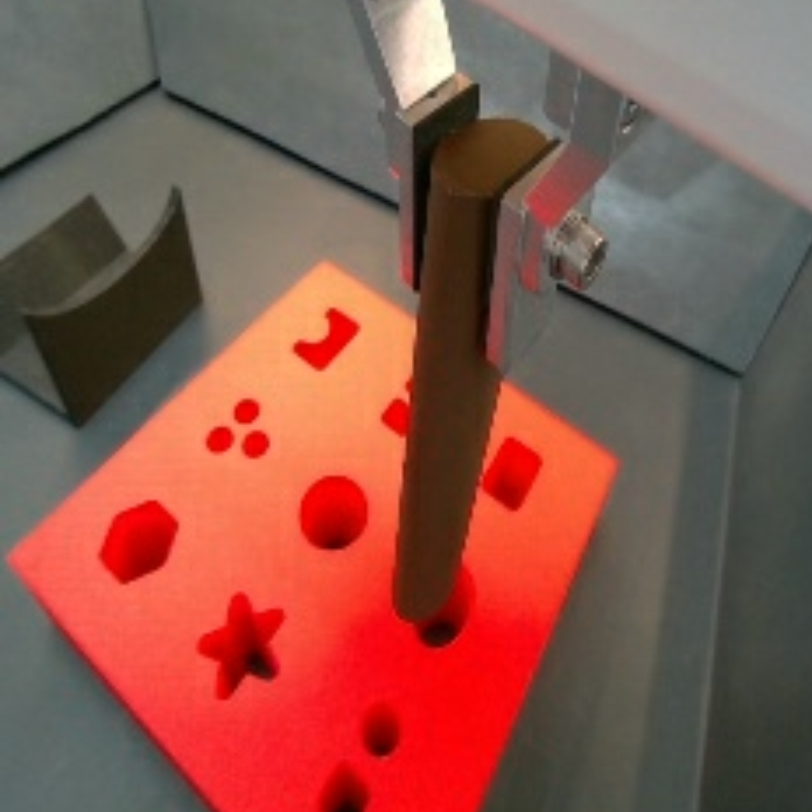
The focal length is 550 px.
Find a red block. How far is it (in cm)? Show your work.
Pixel: (250, 628)
Edges: (183, 394), (507, 733)
Apparent size = sqrt((507 - 183)^2 + (733 - 394)^2) = 469 px
Real size ≈ 22.4 cm
Depth = focal length * real size / apparent size = 550 * 22.4 / 469 = 26.3 cm
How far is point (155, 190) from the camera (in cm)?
50.2
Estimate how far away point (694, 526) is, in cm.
36.6
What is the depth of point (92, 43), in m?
0.54
